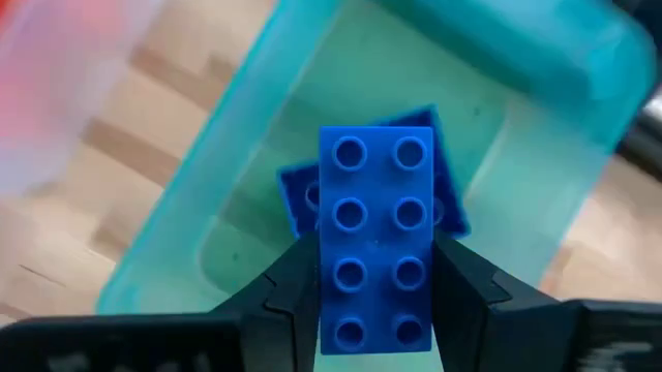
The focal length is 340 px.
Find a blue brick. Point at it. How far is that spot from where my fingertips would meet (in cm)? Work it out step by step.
Where the fingertips would meet: pixel (370, 243), depth ≈ 10.9 cm
Blue brick: pixel (375, 187), depth ≈ 9.2 cm
Ahead = object depth - fingertip depth = 9.2 - 10.9 = -1.7 cm
Right of the fingertips ≈ 0.0 cm
Down from the fingertips ≈ -1.8 cm
Distance = sqrt(ahead^2 + right^2 + down^2) = sqrt((-1.7)^2 + 0.0^2 + (-1.8)^2) = 2.5 cm
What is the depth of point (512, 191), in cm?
18.9
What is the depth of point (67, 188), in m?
0.163
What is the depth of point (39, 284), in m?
0.163
